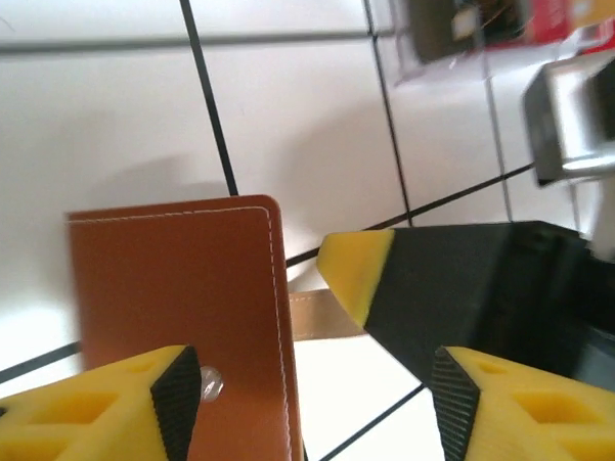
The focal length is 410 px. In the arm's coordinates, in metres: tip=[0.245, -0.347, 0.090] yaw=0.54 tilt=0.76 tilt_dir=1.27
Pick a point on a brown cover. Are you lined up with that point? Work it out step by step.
Brown cover: pixel (165, 250)
Spot straight below the gripper: (193, 306)
Offset right in the picture ≈ -0.025 m
Offset up in the picture ≈ 0.025 m
Picture right, in the arm's axes = (cos(yaw), sin(yaw)) = (cos(0.54), sin(0.54)) = (0.858, 0.514)
Picture up, in the arm's axes = (-sin(yaw), cos(yaw)) = (-0.514, 0.858)
Move = offset right · picture right + offset up · picture up = -0.025 · (0.858, 0.514) + 0.025 · (-0.514, 0.858) = (-0.034, 0.009) m
New position = tip + move = (0.245, -0.347) + (-0.034, 0.009) = (0.211, -0.338) m
Distance to move = √((-0.034)² + 0.009²) = 0.035 m
Lined up (within 0.02 m)? 0.035 ≥ 0.02, so no
